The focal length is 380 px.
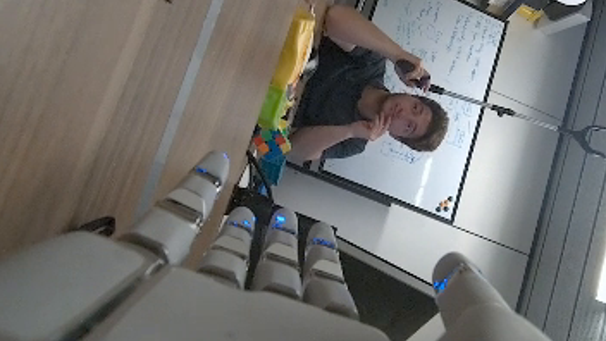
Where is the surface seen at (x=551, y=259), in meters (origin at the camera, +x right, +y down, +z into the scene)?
(1.514, 0.496, 2.098)

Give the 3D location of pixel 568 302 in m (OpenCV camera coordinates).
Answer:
(1.442, 0.657, 1.843)

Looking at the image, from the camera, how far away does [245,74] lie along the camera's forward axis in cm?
42.8

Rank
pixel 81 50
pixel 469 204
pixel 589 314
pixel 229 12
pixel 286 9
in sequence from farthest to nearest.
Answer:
pixel 469 204
pixel 589 314
pixel 286 9
pixel 229 12
pixel 81 50

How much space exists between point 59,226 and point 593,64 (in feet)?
9.864

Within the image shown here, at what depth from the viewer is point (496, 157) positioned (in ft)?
7.895

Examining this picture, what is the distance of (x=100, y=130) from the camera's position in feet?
0.689

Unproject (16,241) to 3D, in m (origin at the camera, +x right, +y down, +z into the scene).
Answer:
(-0.119, 0.029, 0.177)

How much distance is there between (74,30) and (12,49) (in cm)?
3.0

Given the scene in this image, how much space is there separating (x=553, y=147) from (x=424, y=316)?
220.4cm

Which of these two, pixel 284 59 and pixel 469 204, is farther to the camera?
pixel 469 204

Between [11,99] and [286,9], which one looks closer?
[11,99]

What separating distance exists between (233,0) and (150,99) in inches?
4.95

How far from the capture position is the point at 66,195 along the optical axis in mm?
200

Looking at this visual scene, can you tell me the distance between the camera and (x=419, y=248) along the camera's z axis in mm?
2343

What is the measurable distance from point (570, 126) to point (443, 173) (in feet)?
3.437

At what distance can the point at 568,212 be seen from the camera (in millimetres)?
2077

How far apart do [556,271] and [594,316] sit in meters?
0.398

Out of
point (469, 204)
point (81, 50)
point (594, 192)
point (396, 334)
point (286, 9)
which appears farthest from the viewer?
point (469, 204)

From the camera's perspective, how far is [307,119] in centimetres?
157.1

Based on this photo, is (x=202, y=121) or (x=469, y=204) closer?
(x=202, y=121)

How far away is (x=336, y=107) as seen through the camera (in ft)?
5.049

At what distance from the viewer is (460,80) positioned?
2.182 metres
